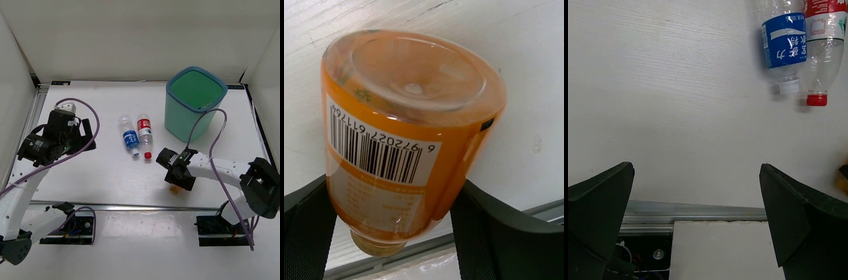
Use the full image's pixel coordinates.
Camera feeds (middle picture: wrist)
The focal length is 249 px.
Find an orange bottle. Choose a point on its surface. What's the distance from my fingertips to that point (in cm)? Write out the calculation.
Where the fingertips would meet: pixel (395, 175), depth ≈ 14.9 cm
Orange bottle: pixel (406, 138), depth ≈ 8.0 cm
Ahead = object depth - fingertip depth = 8.0 - 14.9 = -6.9 cm
Right of the fingertips ≈ 0.6 cm
Down from the fingertips ≈ -1.9 cm
Total distance = √(ahead² + right² + down²) = √((-6.9)² + 0.6² + (-1.9)²) = 7.2 cm
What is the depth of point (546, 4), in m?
0.12
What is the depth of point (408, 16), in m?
0.12
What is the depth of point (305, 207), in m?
0.10
